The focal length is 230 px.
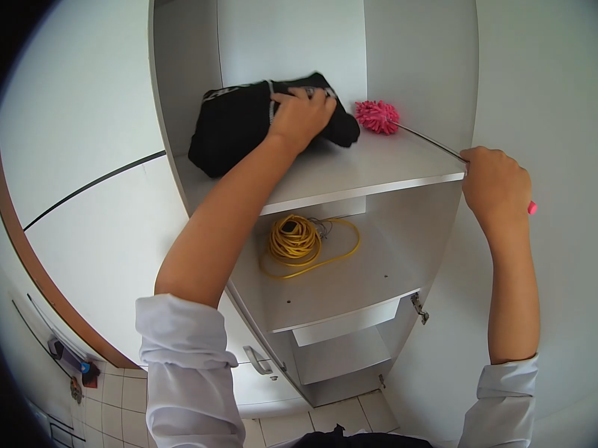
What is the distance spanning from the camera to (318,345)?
2.714 feet

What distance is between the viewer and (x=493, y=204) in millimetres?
142

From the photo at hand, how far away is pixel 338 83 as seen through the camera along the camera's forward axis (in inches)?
21.16

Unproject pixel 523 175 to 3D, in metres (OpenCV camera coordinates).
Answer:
(0.215, -0.050, 0.138)

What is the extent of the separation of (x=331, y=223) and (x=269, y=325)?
1.218 feet

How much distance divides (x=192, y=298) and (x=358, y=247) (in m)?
0.553

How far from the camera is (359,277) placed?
55.5cm

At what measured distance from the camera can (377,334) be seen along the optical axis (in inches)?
33.09

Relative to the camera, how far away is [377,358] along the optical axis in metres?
0.802

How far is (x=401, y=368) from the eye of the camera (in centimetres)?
64.1

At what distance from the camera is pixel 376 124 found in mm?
456

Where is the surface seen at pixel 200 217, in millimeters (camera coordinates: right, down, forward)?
(-89, -5, 192)

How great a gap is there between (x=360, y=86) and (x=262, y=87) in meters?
0.322

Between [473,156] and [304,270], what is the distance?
498 mm

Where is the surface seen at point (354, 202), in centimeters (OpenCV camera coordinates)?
(19.2, -7.5, 78.3)

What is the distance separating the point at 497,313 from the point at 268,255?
1.889 feet

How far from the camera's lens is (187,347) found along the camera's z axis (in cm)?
13.3
